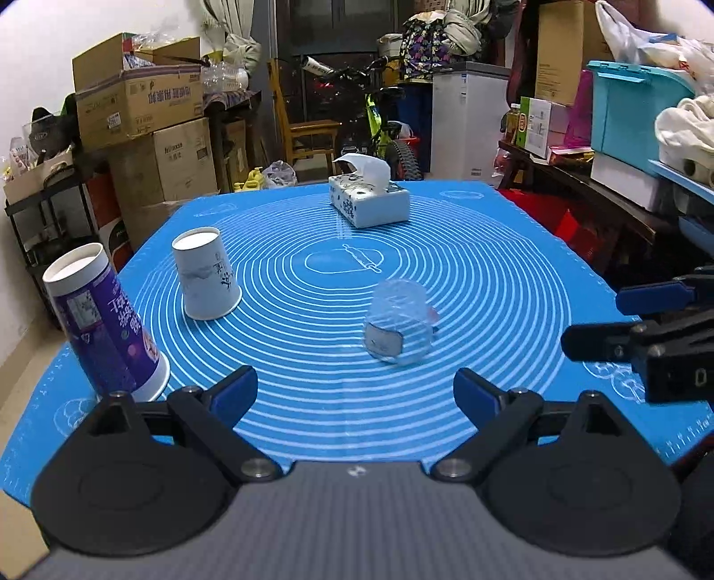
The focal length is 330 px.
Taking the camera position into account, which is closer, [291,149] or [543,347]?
[543,347]

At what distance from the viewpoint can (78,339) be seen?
171mm

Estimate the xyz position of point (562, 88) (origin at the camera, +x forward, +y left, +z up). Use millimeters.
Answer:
(834, -709, 704)

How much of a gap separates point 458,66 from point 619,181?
1.089 m

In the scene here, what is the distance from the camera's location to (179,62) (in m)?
0.958

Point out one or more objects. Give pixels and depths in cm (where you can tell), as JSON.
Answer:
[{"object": "purple paper cup", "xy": [105, 325], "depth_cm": 18.1}, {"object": "clear plastic cup", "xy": [397, 322]}, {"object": "tissue box", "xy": [370, 203], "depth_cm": 46.7}, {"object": "white paper cup", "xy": [206, 279], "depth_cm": 29.8}, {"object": "blue mat", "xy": [491, 285], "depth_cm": 35.3}]

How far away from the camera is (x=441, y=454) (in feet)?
0.629

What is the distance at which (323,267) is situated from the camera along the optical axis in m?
0.395

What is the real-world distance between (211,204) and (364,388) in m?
0.557

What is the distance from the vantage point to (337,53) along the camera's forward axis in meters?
2.578

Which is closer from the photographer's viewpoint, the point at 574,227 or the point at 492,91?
the point at 574,227

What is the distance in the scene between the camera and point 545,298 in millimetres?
329

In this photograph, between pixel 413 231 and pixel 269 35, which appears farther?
pixel 269 35

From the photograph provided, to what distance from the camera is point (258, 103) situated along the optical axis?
177.7 cm

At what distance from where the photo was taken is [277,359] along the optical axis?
0.889 ft

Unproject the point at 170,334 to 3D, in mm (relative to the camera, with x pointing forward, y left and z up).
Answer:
(296, 190, -44)

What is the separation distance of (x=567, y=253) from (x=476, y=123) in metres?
1.249

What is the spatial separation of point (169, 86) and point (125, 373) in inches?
44.26
